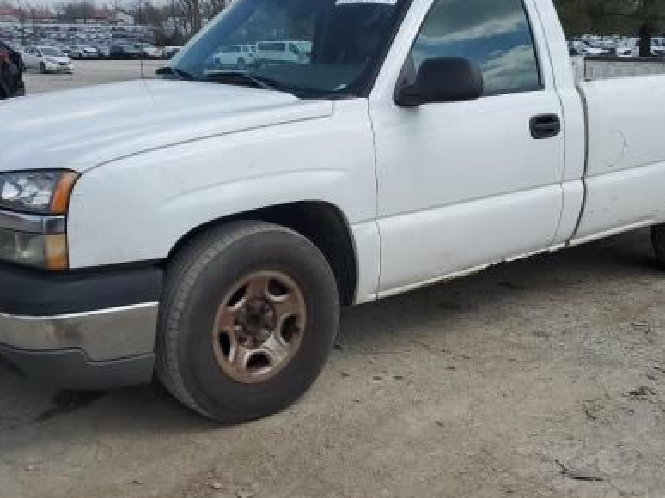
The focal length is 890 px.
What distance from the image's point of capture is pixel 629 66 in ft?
22.7

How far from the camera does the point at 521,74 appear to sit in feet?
14.5

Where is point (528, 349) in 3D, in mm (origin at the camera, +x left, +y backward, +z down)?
(-983, -4488, 503)

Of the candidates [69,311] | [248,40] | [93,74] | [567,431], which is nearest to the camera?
[69,311]

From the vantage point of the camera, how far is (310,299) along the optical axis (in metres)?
3.64

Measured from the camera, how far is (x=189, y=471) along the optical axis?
3.29 meters

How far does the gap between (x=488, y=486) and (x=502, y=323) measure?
175cm

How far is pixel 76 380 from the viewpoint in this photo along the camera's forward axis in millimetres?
3165

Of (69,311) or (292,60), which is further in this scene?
(292,60)

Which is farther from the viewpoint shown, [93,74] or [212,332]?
[93,74]

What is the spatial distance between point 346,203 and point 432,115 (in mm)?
611

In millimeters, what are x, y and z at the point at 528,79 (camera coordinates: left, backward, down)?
(-979, -4430, -847)

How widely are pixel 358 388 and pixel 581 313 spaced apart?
1694mm

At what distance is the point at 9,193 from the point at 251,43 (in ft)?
5.81

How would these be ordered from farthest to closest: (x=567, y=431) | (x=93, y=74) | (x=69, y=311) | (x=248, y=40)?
(x=93, y=74) > (x=248, y=40) > (x=567, y=431) > (x=69, y=311)

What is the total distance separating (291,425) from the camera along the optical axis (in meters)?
3.65

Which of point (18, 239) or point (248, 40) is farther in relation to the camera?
point (248, 40)

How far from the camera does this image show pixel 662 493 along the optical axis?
10.4 ft

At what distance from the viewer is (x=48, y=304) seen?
9.87ft

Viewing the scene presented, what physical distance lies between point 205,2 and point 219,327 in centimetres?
7292

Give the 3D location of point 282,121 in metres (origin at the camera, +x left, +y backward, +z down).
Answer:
(0.20, -3.49, -0.51)

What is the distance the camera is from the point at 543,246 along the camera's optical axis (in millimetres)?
4669

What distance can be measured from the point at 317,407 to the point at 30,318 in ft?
4.34
